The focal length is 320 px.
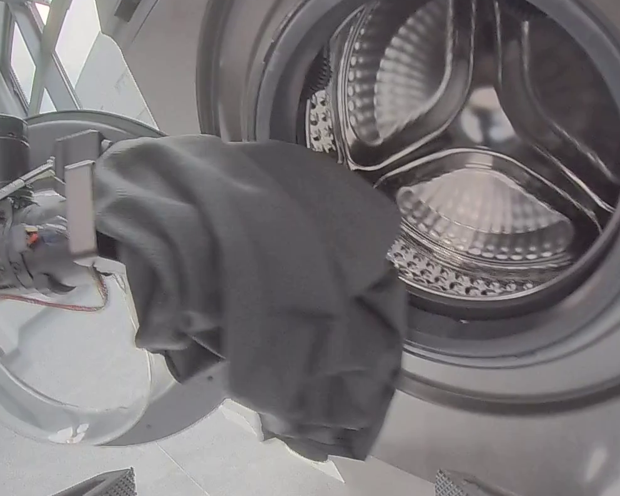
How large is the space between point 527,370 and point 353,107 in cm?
48.5

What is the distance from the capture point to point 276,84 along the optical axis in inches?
10.15

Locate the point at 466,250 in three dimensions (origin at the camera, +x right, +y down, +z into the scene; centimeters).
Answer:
(26.5, -0.2, 53.0)

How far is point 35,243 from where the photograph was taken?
15.2cm

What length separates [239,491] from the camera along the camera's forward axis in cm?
50.7

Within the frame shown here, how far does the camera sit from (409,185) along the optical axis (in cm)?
56.5

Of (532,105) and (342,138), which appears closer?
(532,105)

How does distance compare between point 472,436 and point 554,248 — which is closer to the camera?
point 472,436

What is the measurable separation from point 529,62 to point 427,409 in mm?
443

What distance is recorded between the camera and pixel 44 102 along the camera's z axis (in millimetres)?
2380

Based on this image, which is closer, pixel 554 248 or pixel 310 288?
pixel 310 288

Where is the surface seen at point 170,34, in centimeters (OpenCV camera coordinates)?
(-13.1, -22.0, 28.3)

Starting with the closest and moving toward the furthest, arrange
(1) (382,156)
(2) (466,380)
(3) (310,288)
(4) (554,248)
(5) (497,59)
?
(3) (310,288) < (2) (466,380) < (5) (497,59) < (4) (554,248) < (1) (382,156)

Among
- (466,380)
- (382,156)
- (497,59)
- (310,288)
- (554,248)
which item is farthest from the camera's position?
(382,156)

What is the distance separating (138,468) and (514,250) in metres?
0.94

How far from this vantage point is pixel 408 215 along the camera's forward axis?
583 mm

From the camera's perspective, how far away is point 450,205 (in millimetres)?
530

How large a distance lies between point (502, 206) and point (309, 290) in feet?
1.45

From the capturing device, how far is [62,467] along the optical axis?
672 mm

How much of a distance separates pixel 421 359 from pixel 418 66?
1.336 feet

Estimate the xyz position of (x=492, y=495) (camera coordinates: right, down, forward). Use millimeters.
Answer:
(51, 63, 65)

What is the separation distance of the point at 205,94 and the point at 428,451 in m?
0.51

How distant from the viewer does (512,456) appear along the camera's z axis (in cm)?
27.9
